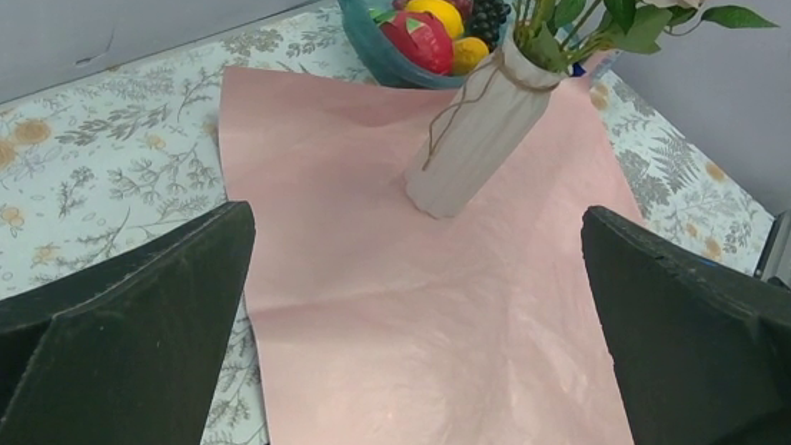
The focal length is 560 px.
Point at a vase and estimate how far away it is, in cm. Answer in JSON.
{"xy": [504, 98], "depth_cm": 51.4}
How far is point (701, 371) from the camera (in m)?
0.086
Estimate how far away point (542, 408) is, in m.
0.561
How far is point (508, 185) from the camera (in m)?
0.730
